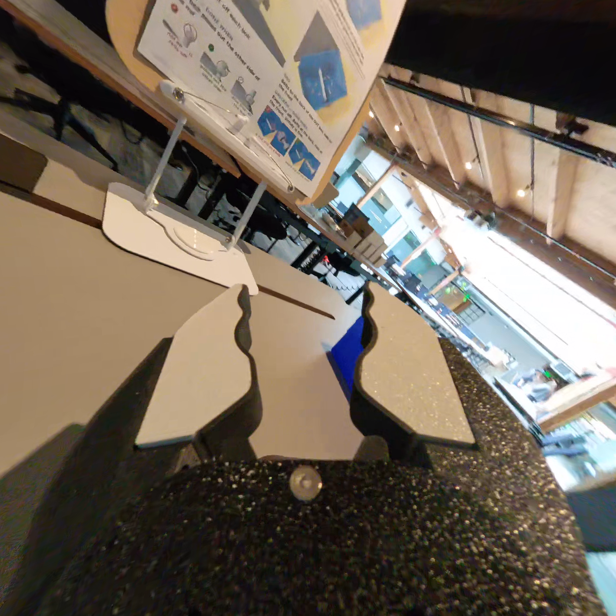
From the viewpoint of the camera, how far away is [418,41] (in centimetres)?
265.7

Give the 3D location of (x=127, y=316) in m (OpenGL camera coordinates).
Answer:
(-0.169, -0.008, -0.242)

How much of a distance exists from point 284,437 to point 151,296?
0.208m

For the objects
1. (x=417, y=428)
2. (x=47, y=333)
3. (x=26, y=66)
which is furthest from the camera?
(x=26, y=66)

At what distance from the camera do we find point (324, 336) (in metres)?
0.528

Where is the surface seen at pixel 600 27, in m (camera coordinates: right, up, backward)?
(1.910, 1.829, -1.686)

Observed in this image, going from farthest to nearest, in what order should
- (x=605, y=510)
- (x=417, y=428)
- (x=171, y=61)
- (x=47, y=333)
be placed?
(x=605, y=510), (x=171, y=61), (x=47, y=333), (x=417, y=428)

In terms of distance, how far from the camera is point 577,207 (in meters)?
4.054

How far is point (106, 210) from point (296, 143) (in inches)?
11.45

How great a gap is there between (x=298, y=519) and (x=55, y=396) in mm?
201

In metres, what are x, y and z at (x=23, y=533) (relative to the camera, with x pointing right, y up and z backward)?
(-0.134, -0.107, -0.122)

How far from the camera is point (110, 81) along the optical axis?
1.050m

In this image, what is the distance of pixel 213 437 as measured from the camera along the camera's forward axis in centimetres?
6.4

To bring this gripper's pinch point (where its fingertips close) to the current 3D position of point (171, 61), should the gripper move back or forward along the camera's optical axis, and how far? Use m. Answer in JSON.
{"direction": "forward", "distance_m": 0.151}

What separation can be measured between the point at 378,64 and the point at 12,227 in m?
0.549

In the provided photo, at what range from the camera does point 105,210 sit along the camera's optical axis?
0.317 m

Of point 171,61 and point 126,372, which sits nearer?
point 126,372

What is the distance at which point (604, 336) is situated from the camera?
4665mm

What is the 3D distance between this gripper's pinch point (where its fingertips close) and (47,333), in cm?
19.5

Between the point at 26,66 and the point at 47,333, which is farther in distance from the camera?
the point at 26,66

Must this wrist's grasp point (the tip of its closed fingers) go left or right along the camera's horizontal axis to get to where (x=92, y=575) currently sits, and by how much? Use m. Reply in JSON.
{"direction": "left", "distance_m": 0.032}

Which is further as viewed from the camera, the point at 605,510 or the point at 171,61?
the point at 605,510

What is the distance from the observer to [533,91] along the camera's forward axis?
6.124 feet

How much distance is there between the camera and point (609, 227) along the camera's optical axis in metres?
3.857

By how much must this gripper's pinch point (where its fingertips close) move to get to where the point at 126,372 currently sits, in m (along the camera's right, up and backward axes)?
(-0.145, -0.061, -0.062)

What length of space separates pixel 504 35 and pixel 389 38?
2816 mm

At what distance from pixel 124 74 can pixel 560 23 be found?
2899 millimetres
